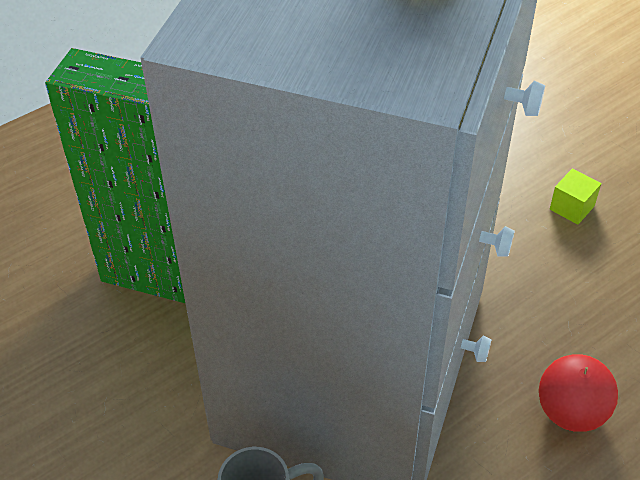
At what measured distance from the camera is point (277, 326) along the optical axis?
84.3 cm

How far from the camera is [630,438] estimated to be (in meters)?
1.048

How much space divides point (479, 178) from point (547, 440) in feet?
1.406

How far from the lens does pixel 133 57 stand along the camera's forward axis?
249.7 cm

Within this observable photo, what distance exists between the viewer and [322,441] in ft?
3.170

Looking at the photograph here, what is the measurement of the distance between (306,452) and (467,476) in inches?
6.69

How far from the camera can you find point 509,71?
2.471 ft

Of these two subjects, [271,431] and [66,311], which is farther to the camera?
[66,311]

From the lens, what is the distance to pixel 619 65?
1445 millimetres

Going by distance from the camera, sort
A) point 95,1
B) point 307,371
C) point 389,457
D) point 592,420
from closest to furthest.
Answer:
point 307,371 < point 389,457 < point 592,420 < point 95,1

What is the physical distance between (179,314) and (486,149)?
1.778ft

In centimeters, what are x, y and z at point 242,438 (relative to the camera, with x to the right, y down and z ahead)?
(-7.9, 20.3, 101.8)

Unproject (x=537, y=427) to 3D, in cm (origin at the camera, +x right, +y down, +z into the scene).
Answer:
(23.1, 19.9, 105.7)

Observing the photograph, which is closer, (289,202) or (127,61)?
(289,202)

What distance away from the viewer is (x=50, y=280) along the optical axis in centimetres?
119.3

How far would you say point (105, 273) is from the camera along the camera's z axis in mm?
1174

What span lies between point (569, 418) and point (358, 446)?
22.6 centimetres

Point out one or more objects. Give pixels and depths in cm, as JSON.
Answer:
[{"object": "cube", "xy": [575, 196], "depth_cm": 121.9}]
